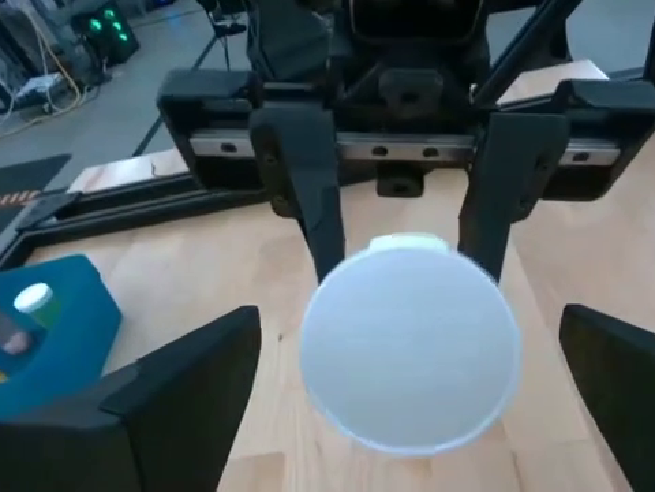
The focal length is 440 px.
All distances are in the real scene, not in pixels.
Pixel (284, 428) and pixel (393, 37) sit about 24.8 cm from each other.
From the lens, pixel (284, 428) is about 30.0 cm away.
The segment joining pixel (307, 432) and pixel (59, 222) has a length of 43.5 cm.
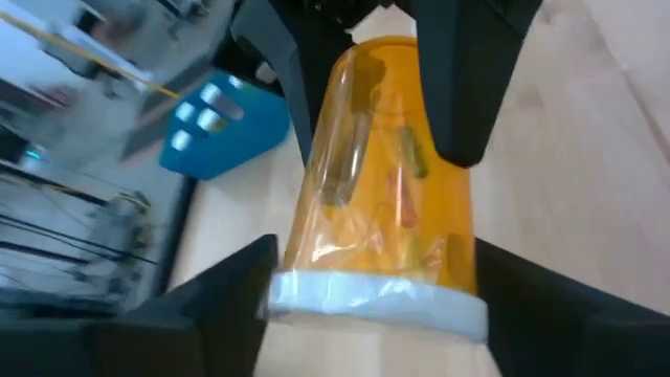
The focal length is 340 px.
Pixel (421, 90) and pixel (248, 73) sit about 11.9 cm from each other.
From the lens, pixel (365, 35) is about 41.1 cm away.
The segment joining pixel (365, 35) and pixel (466, 103) has a length of 38.2 cm.
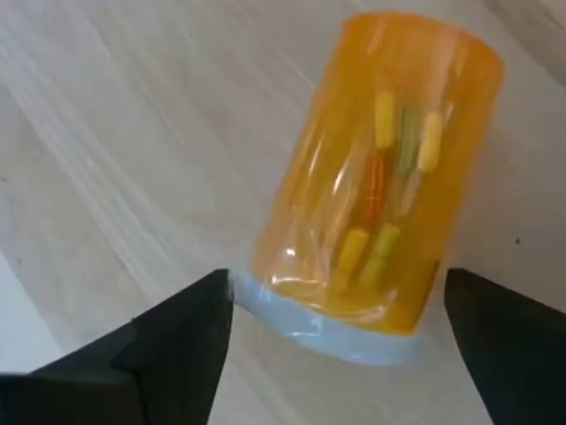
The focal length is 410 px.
Pixel (162, 267) and pixel (375, 145) sit about 9.2 cm from each other.
From the lens, pixel (28, 132) is about 16.7 cm away.
The segment joining pixel (533, 308) and pixel (473, 348) has a length of 1.8 cm.
